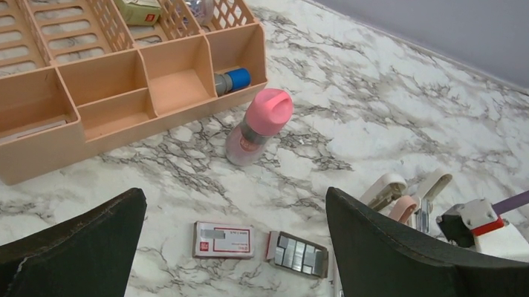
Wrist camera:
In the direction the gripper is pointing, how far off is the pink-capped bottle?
0.152m.

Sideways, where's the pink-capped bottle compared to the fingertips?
0.027m to the right.

